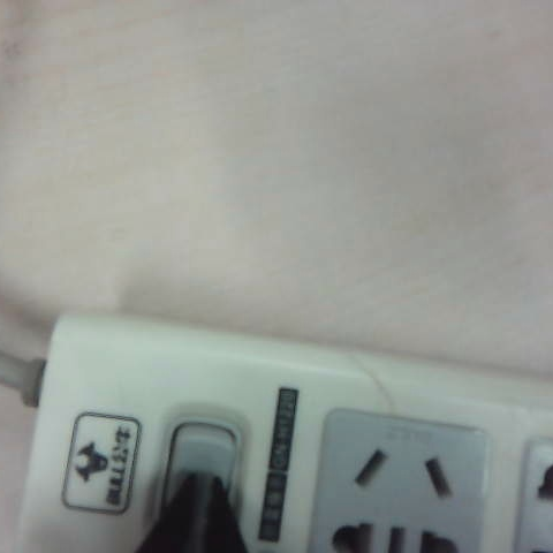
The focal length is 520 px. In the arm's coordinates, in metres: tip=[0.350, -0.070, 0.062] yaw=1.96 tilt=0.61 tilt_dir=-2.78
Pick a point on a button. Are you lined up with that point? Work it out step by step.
Button: at (201, 462)
Where the gripper would land if lowered vertically: (212, 445)
Offset right in the picture ≈ 0.000 m
Offset up in the picture ≈ 0.004 m
Picture right, in the arm's axes = (cos(yaw), sin(yaw)) = (cos(1.96), sin(1.96)) = (-0.379, 0.925)
Picture up, in the arm's axes = (-sin(yaw), cos(yaw)) = (-0.925, -0.379)
Move = offset right × picture right + offset up × picture up = 0.000 × (-0.379, 0.925) + 0.004 × (-0.925, -0.379) = (-0.004, -0.002) m
New position = tip + move = (0.350, -0.070) + (-0.004, -0.002) = (0.346, -0.072) m
Distance to move = √((-0.004)² + (-0.002)²) = 0.004 m
Lined up (within 0.02 m)? 0.004 < 0.02, so yes
